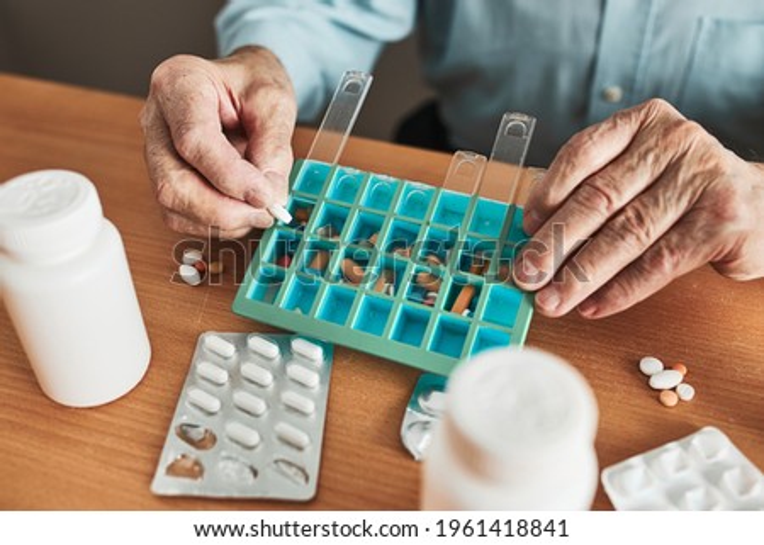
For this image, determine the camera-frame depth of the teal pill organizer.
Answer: 59.1 cm
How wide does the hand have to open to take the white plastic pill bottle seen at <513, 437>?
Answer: 6.2 cm
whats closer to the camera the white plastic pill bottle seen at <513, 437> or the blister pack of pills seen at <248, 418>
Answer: the white plastic pill bottle
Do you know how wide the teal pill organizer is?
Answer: 13.6 cm
